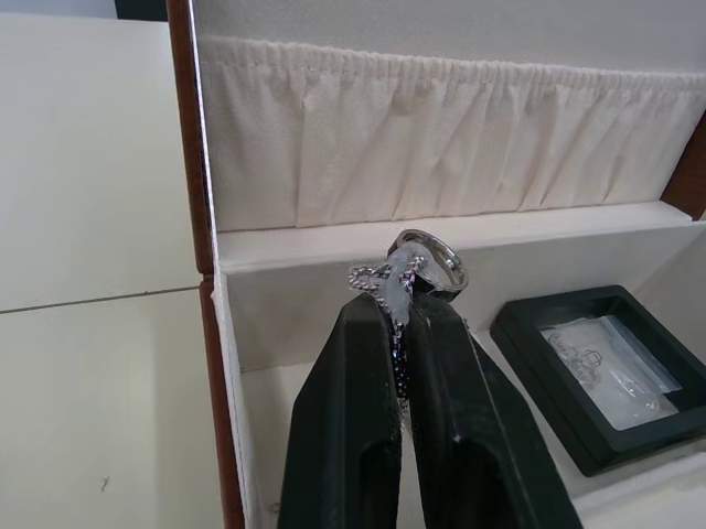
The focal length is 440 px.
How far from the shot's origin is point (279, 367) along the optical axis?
166 mm

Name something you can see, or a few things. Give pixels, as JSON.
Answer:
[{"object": "ring", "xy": [429, 255]}]

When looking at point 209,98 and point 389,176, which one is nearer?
point 209,98

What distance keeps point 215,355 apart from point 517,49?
143 millimetres

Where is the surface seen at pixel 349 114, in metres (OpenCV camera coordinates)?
(-0.001, -0.049, 0.141)

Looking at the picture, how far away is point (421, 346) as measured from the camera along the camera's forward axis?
75mm

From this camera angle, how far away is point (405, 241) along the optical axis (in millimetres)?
107

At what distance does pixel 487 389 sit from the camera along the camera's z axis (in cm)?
6.6

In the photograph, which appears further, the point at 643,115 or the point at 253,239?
the point at 643,115

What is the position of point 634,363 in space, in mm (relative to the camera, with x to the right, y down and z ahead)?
(121, 42, 185)

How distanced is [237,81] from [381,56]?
4.5cm

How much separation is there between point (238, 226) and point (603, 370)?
0.157 metres

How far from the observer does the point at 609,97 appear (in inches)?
6.86

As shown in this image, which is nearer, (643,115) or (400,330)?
(400,330)

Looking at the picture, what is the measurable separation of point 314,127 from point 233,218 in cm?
4.1

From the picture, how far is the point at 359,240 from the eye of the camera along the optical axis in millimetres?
159

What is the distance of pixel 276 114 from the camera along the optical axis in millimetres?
133

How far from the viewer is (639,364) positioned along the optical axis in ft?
0.606
